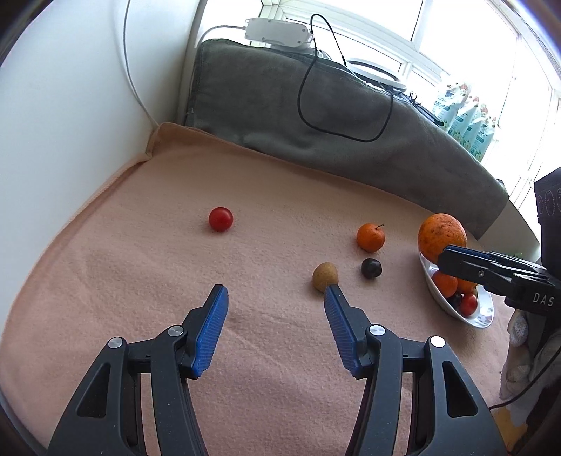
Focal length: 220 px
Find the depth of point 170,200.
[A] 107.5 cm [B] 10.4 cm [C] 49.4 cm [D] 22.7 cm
D
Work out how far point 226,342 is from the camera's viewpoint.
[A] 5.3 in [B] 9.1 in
A
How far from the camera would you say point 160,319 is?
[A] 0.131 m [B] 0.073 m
A
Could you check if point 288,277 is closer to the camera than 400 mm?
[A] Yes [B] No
A
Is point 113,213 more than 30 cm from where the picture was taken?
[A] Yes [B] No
B
